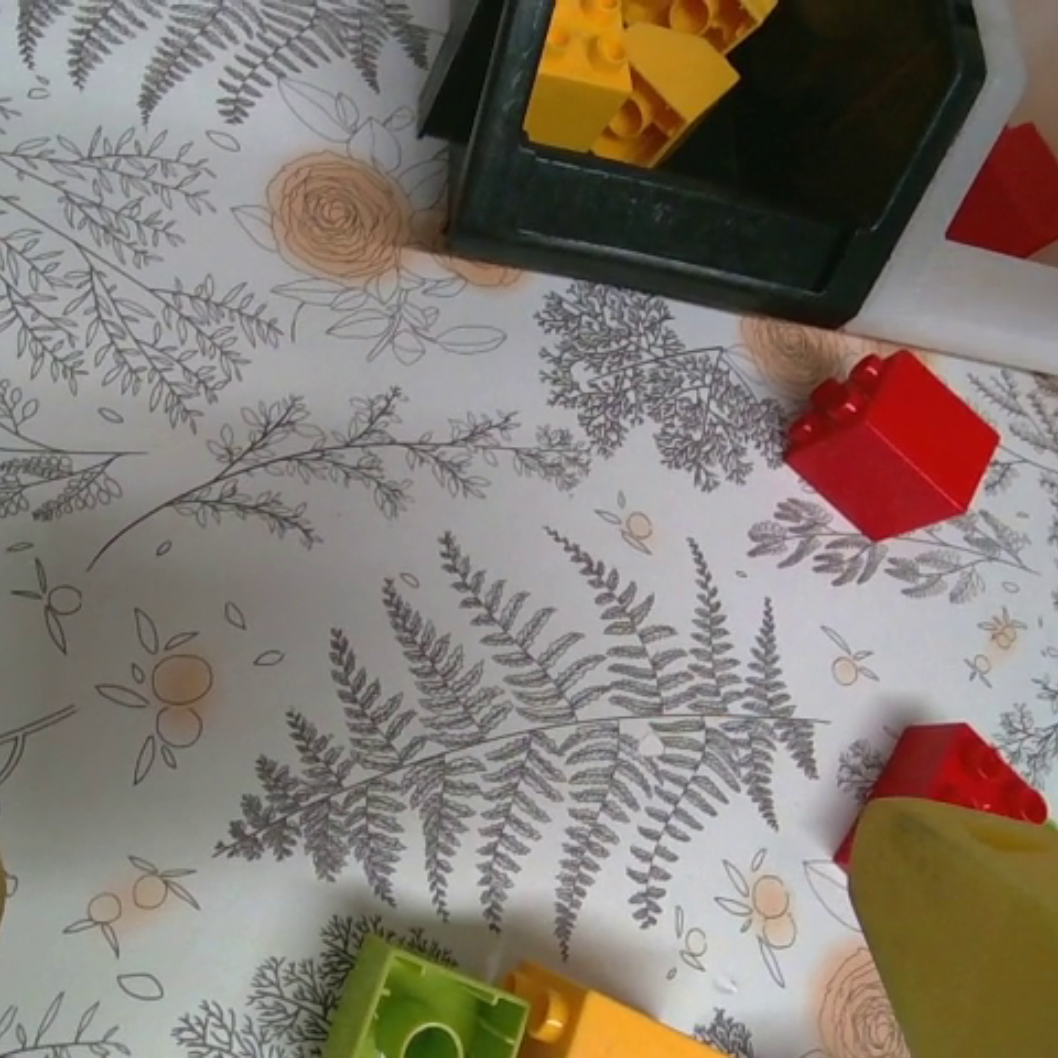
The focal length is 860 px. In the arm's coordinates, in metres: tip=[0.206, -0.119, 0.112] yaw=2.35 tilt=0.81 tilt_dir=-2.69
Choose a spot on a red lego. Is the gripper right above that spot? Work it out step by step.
Red lego: at (893, 450)
Spot straight below the gripper: (272, 825)
Error right in the picture ≈ 0.156 m
Error up in the picture ≈ 0.091 m
Picture right, in the arm's axes = (cos(yaw), sin(yaw)) = (cos(2.35), sin(2.35)) = (-0.703, 0.711)
Picture up, in the arm's axes = (-sin(yaw), cos(yaw)) = (-0.711, -0.703)
Move = error right × picture right + error up × picture up = 0.156 × (-0.703, 0.711) + 0.091 × (-0.711, -0.703) = (-0.174, 0.047) m
Goal = tip + move = (0.206, -0.119) + (-0.174, 0.047) = (0.032, -0.072) m
Distance to move = √((-0.174)² + 0.047²) = 0.180 m
Lined up (within 0.02 m)? 0.180 ≥ 0.02, so no
